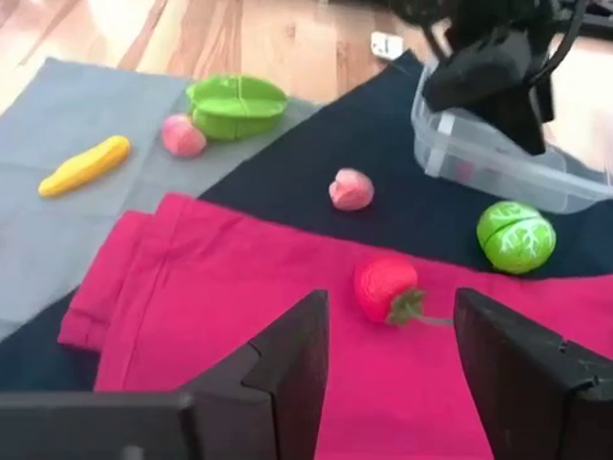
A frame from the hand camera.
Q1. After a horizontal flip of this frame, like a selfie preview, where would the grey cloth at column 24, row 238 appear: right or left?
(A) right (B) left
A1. A

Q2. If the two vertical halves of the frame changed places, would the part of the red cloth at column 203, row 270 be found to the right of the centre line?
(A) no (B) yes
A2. B

